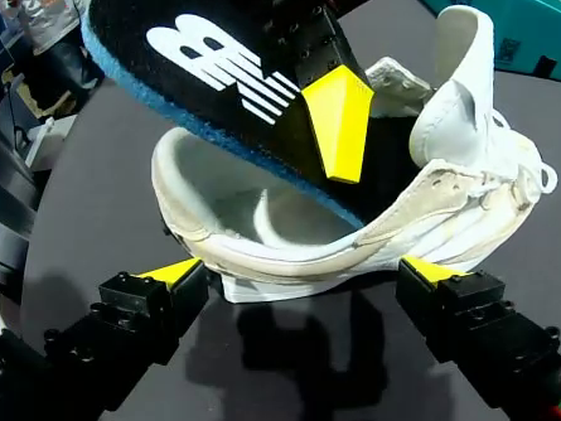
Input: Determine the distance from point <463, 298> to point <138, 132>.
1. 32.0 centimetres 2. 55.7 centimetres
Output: 1. 32.0 centimetres
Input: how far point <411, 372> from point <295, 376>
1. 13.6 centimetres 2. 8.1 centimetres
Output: 2. 8.1 centimetres
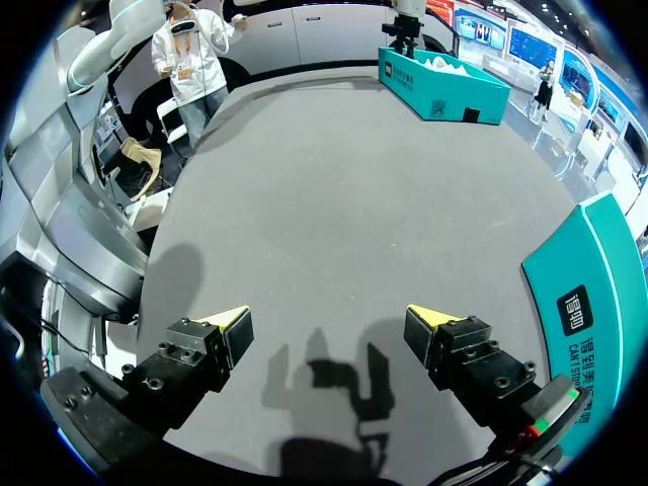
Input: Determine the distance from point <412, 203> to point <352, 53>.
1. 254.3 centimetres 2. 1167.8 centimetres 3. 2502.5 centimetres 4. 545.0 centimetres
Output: 1. 254.3 centimetres
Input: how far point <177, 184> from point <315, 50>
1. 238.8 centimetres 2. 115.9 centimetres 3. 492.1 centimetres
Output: 1. 238.8 centimetres
